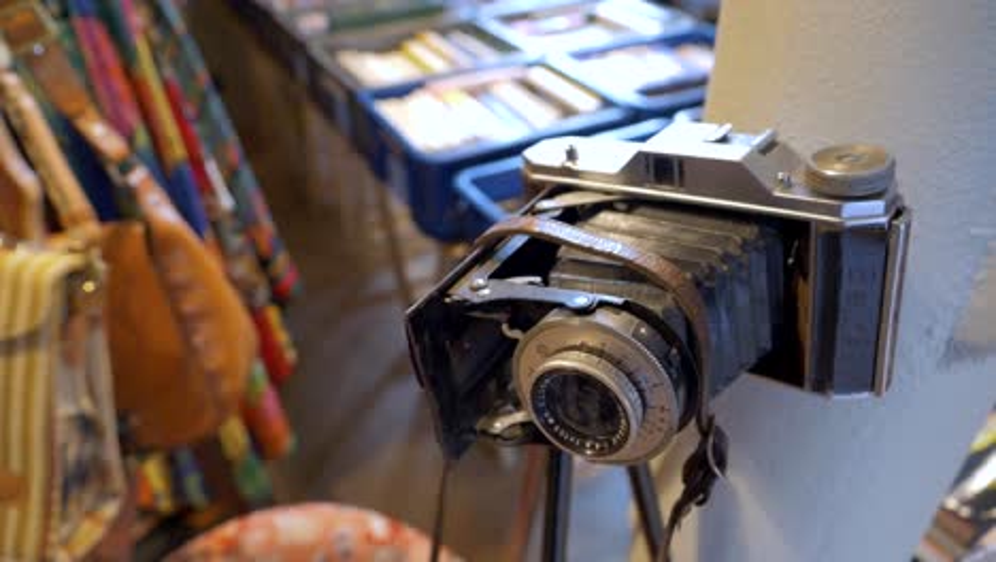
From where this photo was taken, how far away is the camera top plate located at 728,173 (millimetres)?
Roughly 440 mm from the viewpoint.
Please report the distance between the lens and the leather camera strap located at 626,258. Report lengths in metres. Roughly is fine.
Somewhere near 0.42 m.
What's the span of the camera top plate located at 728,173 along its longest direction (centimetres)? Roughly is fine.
Around 12 cm long.
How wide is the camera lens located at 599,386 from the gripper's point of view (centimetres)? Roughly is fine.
About 5 cm, judging by the image.
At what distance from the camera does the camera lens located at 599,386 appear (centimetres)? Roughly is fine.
That's 42 cm.
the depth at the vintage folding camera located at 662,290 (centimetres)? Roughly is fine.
The vintage folding camera located at 662,290 sits about 43 cm away.
